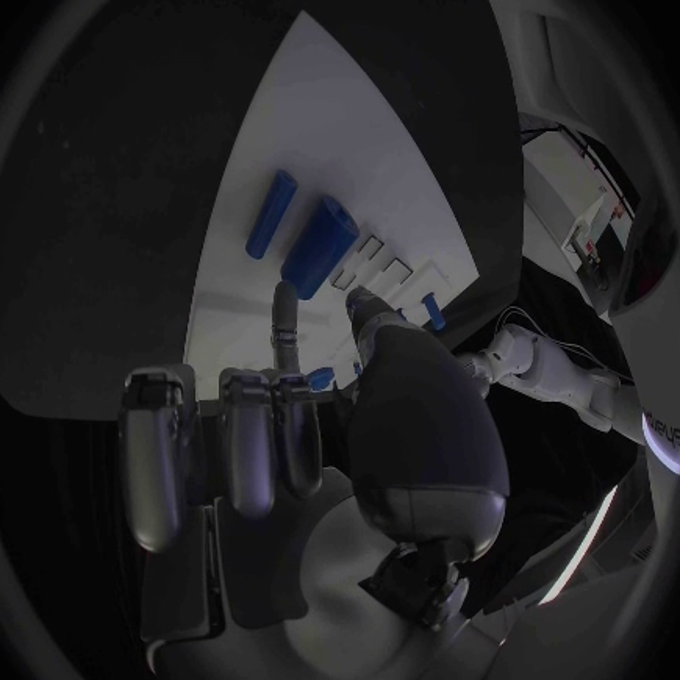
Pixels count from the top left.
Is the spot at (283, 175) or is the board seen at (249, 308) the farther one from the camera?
board seen at (249, 308)
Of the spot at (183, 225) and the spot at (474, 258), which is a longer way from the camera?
spot at (474, 258)
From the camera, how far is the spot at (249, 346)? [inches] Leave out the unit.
8.7
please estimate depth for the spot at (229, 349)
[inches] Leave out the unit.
8.3
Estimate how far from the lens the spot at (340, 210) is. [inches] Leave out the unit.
4.9
